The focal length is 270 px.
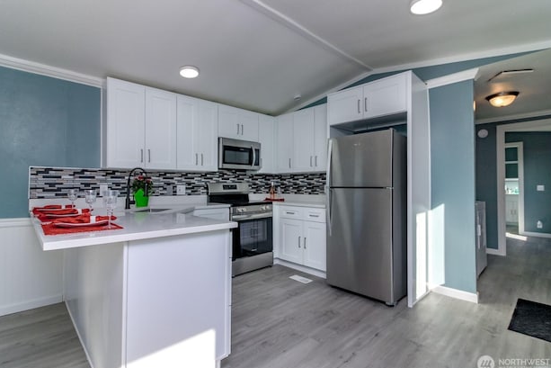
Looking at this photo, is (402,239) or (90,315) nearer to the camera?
(90,315)

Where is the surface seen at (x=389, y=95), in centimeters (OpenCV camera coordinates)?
(117, -91, 277)

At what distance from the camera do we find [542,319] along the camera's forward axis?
2330mm

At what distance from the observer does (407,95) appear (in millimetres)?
2637

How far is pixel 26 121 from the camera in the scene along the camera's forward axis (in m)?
2.47

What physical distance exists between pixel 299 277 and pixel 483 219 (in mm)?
2659

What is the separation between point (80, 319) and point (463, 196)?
3.59m

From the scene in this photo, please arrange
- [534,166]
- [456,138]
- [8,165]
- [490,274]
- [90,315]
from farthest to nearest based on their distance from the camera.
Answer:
[534,166]
[490,274]
[456,138]
[8,165]
[90,315]

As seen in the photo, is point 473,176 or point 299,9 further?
point 473,176

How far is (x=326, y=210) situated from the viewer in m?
3.08

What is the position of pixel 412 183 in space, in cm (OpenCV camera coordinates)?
(133, -1, 263)

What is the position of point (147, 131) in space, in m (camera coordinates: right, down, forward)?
(-1.43, -0.58, 2.98)

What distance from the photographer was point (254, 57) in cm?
285

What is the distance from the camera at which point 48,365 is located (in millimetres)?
1726

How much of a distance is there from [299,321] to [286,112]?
10.7 ft

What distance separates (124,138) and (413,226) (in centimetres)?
310

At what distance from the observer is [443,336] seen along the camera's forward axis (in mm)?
2068

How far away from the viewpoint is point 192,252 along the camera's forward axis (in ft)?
4.93

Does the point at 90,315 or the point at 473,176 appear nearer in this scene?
the point at 90,315

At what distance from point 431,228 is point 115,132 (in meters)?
3.52

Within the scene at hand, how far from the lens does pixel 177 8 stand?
6.77ft

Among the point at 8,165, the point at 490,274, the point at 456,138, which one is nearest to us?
the point at 8,165

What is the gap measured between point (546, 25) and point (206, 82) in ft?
10.5
